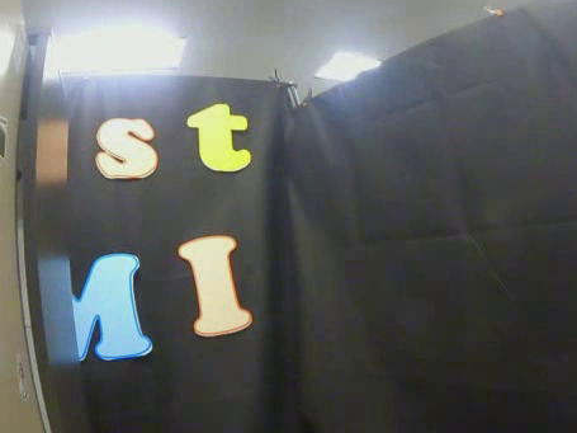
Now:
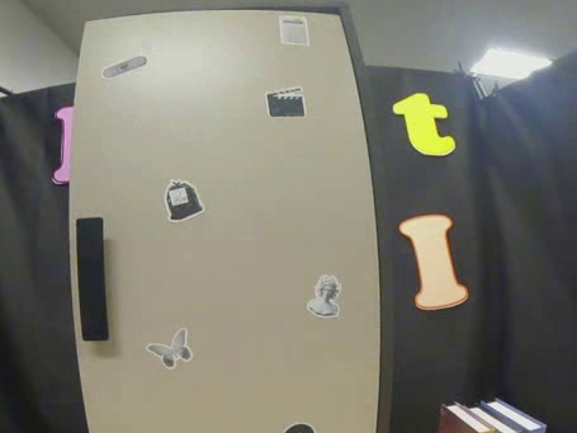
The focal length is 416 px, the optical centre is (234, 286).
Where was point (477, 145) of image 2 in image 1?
[277, 159]
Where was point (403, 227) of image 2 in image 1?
[183, 250]
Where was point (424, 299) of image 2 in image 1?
[203, 325]
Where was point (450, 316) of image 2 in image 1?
[232, 343]
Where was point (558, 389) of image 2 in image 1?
[352, 417]
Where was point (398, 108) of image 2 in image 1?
[193, 121]
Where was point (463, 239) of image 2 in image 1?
[250, 261]
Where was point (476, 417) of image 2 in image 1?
out of view
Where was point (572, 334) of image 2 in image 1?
[367, 360]
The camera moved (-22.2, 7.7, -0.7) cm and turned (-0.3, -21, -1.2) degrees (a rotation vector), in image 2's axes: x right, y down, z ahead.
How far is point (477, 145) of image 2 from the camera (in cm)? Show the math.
In image 1: (277, 159)
Lens distortion: too large to triangulate
Depth by eye ≈ 115.2 cm
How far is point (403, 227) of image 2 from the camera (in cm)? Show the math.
In image 1: (183, 250)
Lens distortion: too large to triangulate
Depth by eye ≈ 115.2 cm
